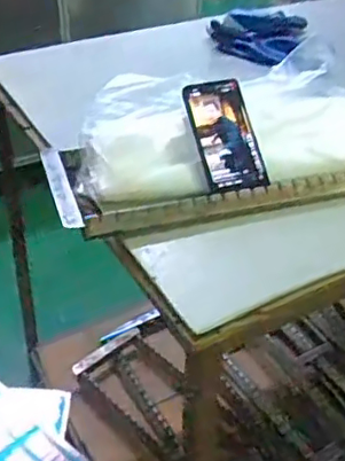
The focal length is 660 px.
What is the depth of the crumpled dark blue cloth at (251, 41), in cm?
131.4
